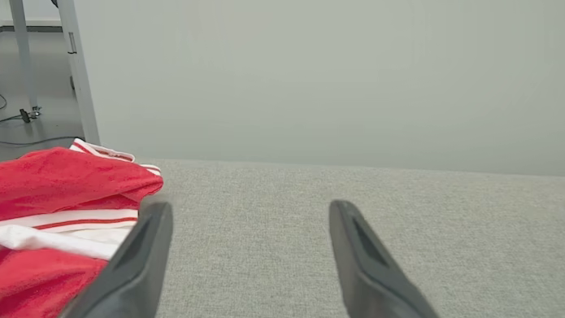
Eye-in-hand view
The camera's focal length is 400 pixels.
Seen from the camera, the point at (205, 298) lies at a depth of 268 mm.
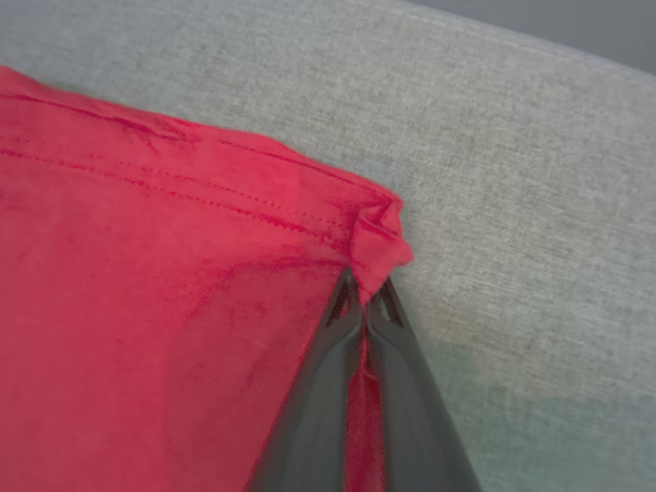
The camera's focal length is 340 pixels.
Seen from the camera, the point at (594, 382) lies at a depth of 98 mm.
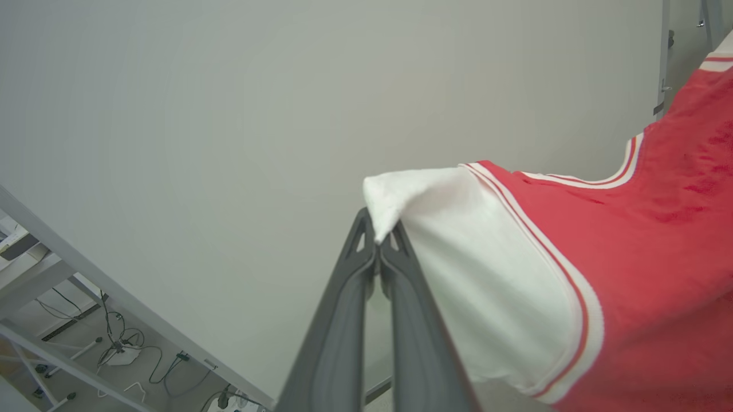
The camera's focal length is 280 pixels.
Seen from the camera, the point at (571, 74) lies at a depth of 498 mm.
